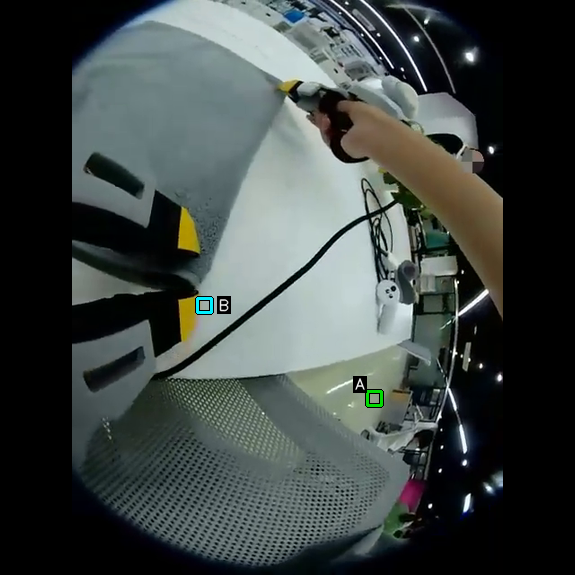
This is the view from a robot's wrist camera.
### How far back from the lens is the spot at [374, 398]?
About 308.9 centimetres

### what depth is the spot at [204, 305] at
About 13.1 centimetres

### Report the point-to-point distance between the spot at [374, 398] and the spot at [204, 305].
About 426.0 centimetres

